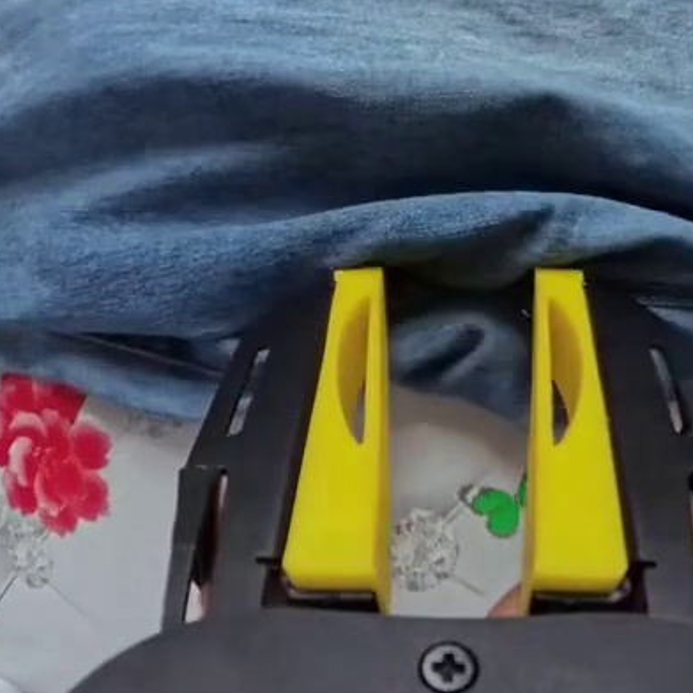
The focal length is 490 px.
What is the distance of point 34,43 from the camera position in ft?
0.74

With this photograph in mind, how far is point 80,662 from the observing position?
23.0cm

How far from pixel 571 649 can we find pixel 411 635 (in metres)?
0.02

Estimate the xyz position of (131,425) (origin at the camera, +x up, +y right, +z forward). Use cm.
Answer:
(-3.9, -10.5, 23.4)

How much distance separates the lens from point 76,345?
231 mm

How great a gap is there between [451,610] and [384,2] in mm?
285

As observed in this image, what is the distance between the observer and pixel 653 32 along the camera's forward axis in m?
0.18

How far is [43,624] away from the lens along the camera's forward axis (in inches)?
9.30

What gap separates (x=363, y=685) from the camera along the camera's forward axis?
0.05 m

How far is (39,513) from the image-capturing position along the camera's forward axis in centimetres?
24.7

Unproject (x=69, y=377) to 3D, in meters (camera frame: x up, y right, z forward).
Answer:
(-0.018, -0.139, 0.233)

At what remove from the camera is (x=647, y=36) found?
0.18 m

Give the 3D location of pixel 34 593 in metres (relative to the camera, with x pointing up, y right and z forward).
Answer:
(-0.141, -0.180, 0.239)

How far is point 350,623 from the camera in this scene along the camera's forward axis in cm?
5.4
